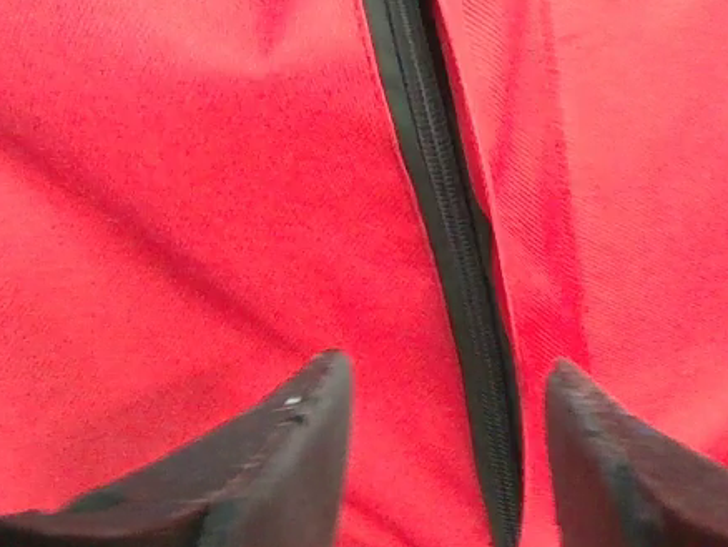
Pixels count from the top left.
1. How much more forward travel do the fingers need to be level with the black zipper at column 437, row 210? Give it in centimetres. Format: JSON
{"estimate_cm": 6}
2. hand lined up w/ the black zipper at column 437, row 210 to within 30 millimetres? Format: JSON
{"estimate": true}
